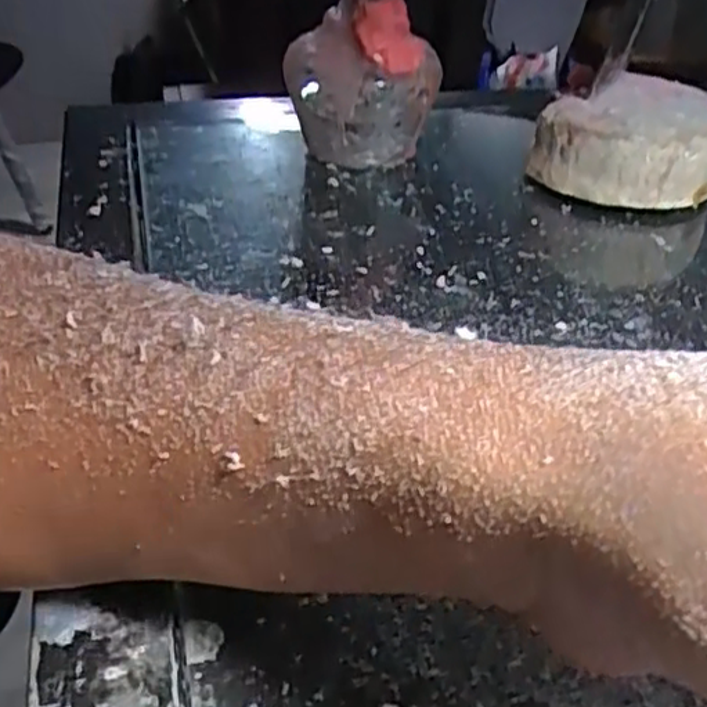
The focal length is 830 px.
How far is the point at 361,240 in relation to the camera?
357mm

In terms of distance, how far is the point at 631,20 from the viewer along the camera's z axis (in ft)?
1.20

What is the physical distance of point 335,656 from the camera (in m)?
0.20

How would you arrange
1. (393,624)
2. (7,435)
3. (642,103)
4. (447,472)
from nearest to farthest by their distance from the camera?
(447,472) < (7,435) < (393,624) < (642,103)

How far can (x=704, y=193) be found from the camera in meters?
0.38

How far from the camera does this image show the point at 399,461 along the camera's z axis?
13.8 centimetres

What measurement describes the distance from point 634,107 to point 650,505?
296 mm

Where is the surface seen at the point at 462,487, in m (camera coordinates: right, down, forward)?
(0.017, 0.021, 0.132)

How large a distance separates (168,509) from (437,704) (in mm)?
77

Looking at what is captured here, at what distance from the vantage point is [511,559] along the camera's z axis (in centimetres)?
13.6

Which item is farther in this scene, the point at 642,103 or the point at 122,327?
the point at 642,103

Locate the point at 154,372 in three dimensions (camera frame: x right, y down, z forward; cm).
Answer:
(-3.9, 0.4, 16.6)

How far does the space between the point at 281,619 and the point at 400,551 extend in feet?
0.22

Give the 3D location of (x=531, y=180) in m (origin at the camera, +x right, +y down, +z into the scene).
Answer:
(0.086, -0.083, 0.399)

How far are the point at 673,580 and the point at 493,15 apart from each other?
80.3cm

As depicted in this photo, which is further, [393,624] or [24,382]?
[393,624]

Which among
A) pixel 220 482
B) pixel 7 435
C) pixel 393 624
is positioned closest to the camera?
pixel 220 482

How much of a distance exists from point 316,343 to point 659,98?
291 millimetres

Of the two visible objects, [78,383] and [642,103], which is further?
[642,103]

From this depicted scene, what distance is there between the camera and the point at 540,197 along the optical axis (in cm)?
39.2

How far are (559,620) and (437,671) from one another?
59 mm

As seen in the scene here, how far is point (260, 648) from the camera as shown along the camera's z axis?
0.652ft

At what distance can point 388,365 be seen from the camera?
146 mm
